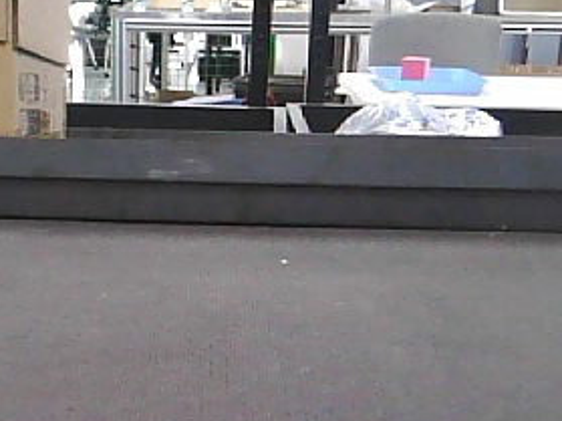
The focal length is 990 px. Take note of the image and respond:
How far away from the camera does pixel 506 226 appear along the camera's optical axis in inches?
35.74

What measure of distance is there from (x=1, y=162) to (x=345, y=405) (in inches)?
18.34

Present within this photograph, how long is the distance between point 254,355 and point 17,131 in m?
0.41

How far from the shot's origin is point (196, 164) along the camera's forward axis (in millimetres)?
888

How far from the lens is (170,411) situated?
1.741 feet

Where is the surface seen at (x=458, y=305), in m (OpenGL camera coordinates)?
(0.124, -0.068, -0.718)

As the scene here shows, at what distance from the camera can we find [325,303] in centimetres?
70.8

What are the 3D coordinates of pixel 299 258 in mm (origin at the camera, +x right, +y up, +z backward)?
(14, -39, -810)

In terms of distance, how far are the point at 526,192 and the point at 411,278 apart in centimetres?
18.6

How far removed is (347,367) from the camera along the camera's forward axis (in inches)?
23.59

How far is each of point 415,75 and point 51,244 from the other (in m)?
1.44

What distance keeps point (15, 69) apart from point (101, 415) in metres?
0.47

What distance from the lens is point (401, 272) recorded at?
78.5 cm

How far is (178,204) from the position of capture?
0.90 m

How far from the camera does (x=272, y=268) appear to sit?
780 millimetres

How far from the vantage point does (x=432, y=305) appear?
716 millimetres

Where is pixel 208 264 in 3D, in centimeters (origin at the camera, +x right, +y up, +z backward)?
(-5.7, -4.3, -78.4)
